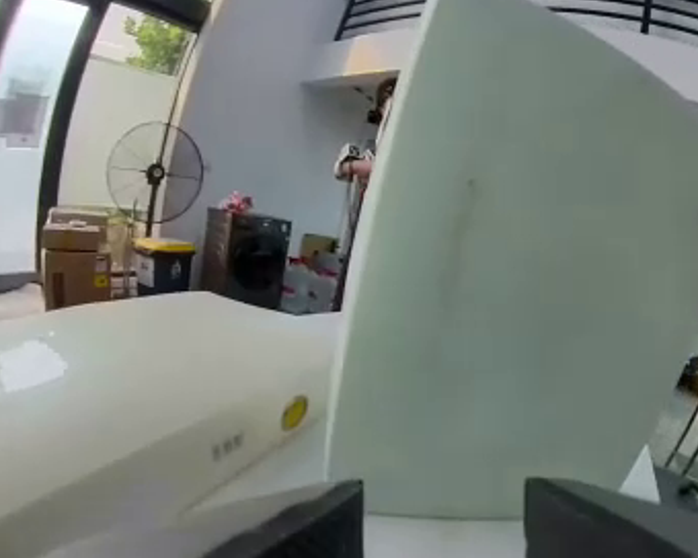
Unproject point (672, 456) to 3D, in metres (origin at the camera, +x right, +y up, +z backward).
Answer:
(2.400, -1.325, -1.251)

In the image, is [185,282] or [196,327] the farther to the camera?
[185,282]

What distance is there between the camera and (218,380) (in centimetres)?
19.9

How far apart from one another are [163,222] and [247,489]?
3088 millimetres

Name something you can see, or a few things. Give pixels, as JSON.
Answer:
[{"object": "flat slab", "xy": [95, 405]}, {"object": "standing slab", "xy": [522, 263]}]

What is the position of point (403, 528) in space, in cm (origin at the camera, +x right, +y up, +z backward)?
(2.5, -15.8, -15.7)

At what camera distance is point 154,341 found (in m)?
0.242

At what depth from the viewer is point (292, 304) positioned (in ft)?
10.142

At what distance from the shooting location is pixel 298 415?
23.7 centimetres

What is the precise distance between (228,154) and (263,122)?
50.2cm

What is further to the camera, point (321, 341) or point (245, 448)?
point (321, 341)

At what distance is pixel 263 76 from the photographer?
119.10 inches

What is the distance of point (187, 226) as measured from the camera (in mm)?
2963

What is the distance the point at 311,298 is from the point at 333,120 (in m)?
2.206

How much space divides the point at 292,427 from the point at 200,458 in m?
0.085

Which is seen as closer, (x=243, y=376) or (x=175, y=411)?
(x=175, y=411)

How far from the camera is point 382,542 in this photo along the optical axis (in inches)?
5.77

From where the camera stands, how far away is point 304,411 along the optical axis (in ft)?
0.798
